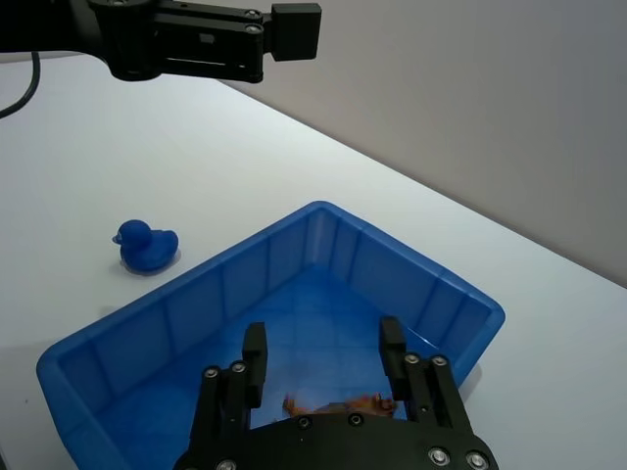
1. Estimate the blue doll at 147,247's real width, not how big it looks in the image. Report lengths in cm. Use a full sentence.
In reality, the blue doll at 147,247 is 5.6 centimeters wide.
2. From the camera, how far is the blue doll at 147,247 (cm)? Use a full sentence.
In camera coordinates, the blue doll at 147,247 has a depth of 34.3 centimeters.
